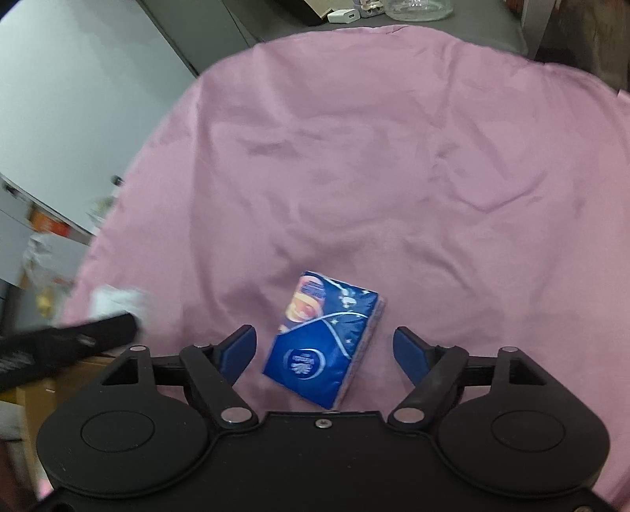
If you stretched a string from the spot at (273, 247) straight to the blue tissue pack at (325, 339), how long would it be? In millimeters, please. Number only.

81

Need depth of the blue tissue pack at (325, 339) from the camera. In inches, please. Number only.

6.2

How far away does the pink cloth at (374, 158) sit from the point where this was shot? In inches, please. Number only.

8.1

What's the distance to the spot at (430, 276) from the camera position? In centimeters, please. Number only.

16.4

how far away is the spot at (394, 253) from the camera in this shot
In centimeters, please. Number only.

17.7

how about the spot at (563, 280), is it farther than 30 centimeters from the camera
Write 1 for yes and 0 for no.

0

